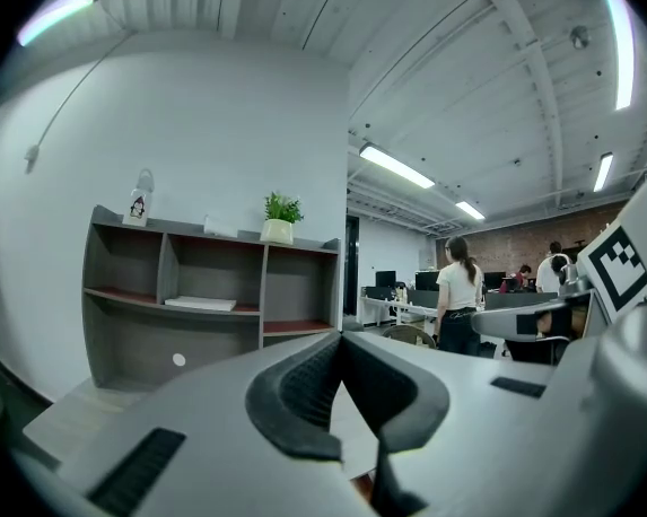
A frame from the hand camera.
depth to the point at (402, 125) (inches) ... 59.5
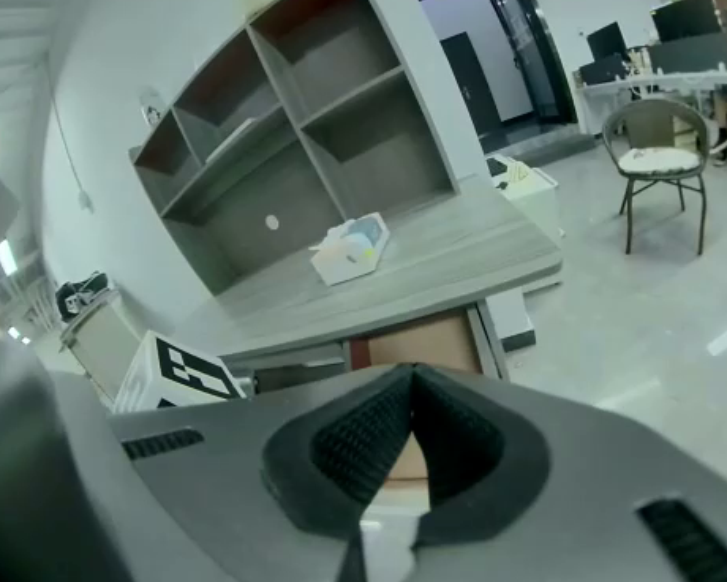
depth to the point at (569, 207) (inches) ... 48.7
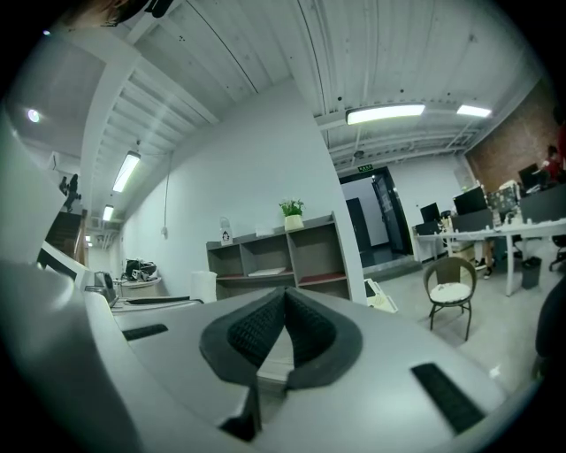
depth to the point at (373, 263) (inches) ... 114.3
